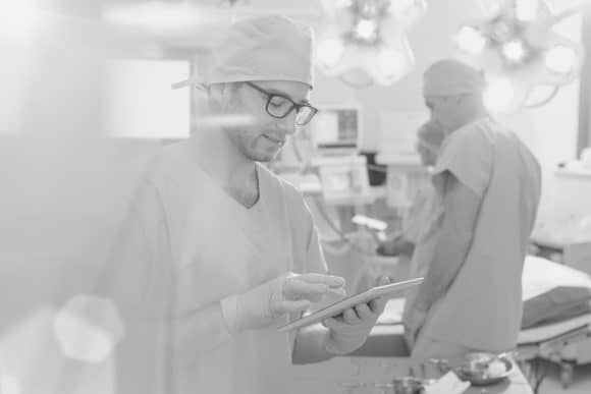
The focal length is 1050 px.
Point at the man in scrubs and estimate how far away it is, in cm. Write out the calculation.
Position in the image: (473, 225)
Opposite edges: (465, 353), (477, 70)
Apparent size = √((477 − 465)² + (353 − 70)²) = 283 px
Real size ≈ 83.2 cm
Depth = focal length × real size ÷ apparent size = 1050 × 83.2 ÷ 283 = 308.7 cm
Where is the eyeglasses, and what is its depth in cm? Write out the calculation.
Position in the image: (285, 107)
Opposite edges: (246, 82), (311, 118)
Apparent size = √((311 − 246)² + (118 − 82)²) = 74 px
Real size ≈ 14.0 cm
Depth = focal length × real size ÷ apparent size = 1050 × 14.0 ÷ 74 = 198.6 cm
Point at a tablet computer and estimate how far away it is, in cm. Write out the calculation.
Position in the image: (351, 303)
Opposite edges: (277, 330), (422, 278)
Apparent size = √((422 − 277)² + (330 − 278)²) = 154 px
Real size ≈ 27.7 cm
Depth = focal length × real size ÷ apparent size = 1050 × 27.7 ÷ 154 = 188.9 cm
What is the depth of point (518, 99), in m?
3.487
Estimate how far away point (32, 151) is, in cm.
126.8
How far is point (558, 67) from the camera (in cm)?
342.3
